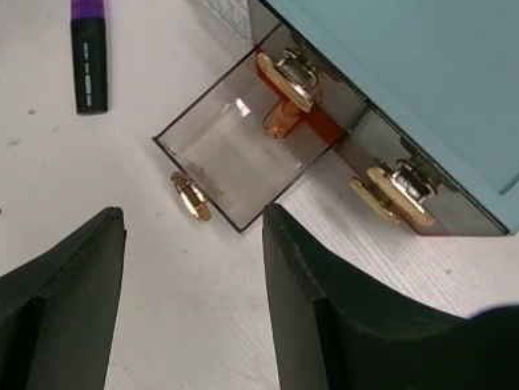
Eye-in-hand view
**From the camera's view, does the teal drawer box at x=449, y=0 sit left or right of the gripper?**
right

**If the gripper travels 3 inches the way it's pointing, do its fingertips stop short of the point level with the teal drawer box at x=449, y=0? Write 1 for yes and 0 for no.**
1

